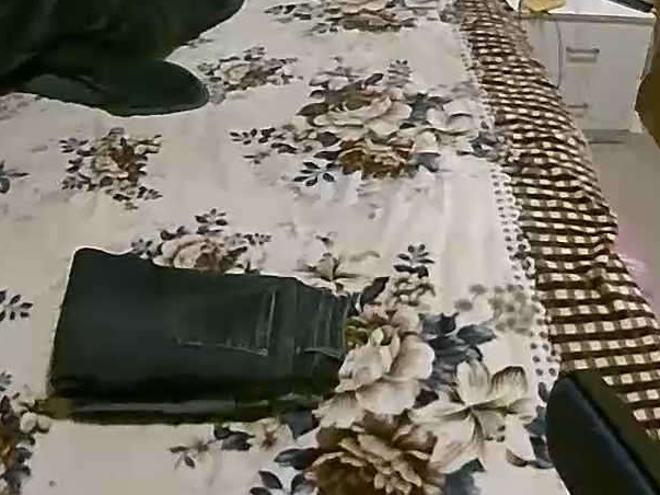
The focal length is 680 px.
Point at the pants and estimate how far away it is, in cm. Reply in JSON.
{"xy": [197, 338], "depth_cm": 74.8}
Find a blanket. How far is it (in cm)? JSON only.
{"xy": [48, 7], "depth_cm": 129.9}
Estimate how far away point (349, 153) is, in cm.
116.7
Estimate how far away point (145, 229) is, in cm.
103.8
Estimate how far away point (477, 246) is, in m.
0.948
